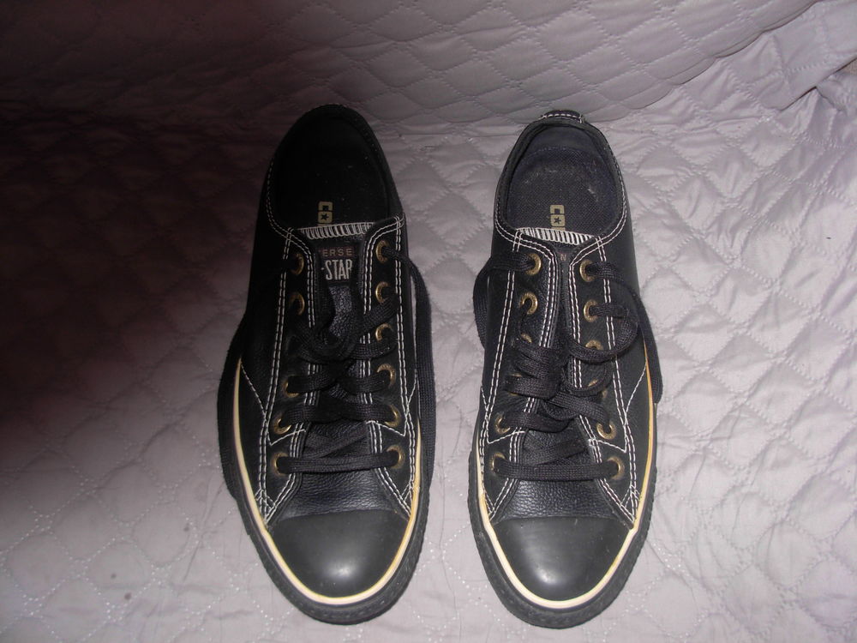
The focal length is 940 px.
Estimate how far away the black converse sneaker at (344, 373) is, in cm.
52.6
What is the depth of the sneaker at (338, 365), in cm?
52.6
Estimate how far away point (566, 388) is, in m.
0.48
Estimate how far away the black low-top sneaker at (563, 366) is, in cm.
52.6
